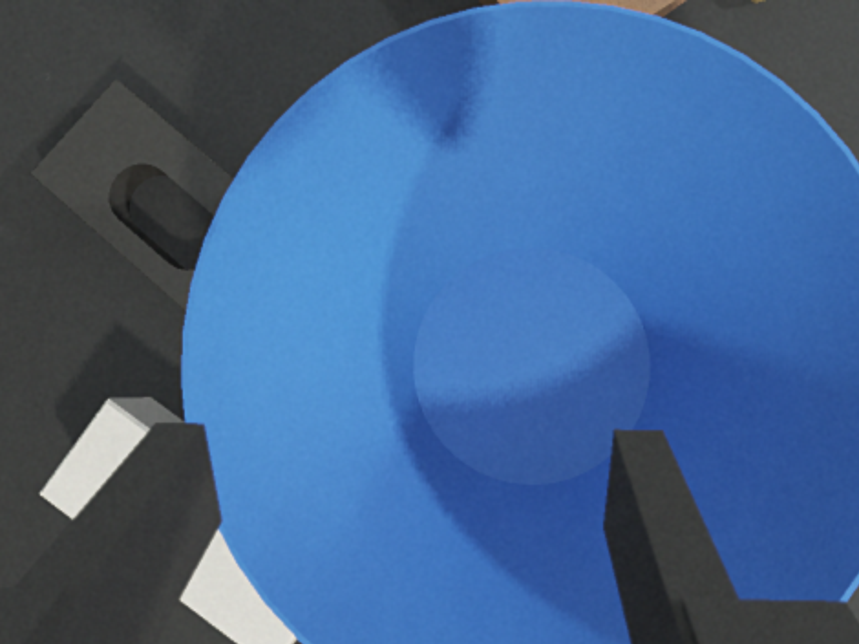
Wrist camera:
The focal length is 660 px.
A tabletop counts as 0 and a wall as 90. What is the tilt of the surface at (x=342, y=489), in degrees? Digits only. 58
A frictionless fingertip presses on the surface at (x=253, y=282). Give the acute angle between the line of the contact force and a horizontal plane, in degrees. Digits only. 28
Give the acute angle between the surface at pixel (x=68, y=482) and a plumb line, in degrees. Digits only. 90
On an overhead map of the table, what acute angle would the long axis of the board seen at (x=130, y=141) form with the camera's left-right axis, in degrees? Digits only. 41
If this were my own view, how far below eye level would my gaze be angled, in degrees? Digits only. 82
